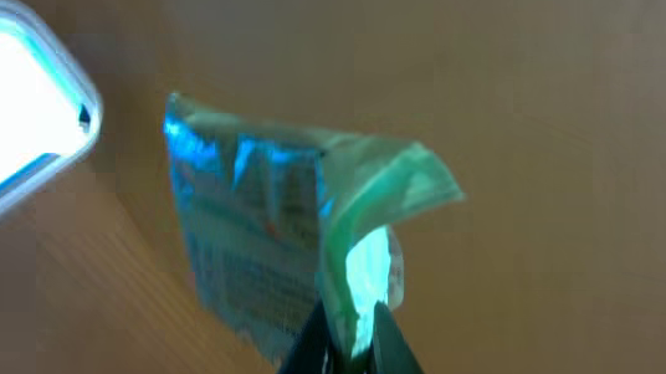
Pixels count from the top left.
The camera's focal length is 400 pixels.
how far is the surface at x=546, y=37 from the surface at x=480, y=359 in real life
Use cm. No need to be exact. Don't use digits.
thirty-four centimetres

camera to the surface at x=645, y=153 longer than camera to the surface at x=327, y=332?
yep

Distance of the surface at x=480, y=359 from the lens, in cm? No need to be exact. Don't use digits.
forty-three centimetres

How far does the surface at x=92, y=90 lie from the point of view of this shot, in cm? No need to be exact. Don't use digits.
twenty-five centimetres

Need depth of the surface at x=546, y=37 from the camera. Use cm. No need to be exact. Don't use digits.
twenty-four centimetres

What distance is the surface at x=252, y=34 from the camera at, in cm? No need to be exact. Don't use digits.
twenty-eight centimetres

is the surface at x=92, y=97 closer than 35 centimetres to the camera
yep

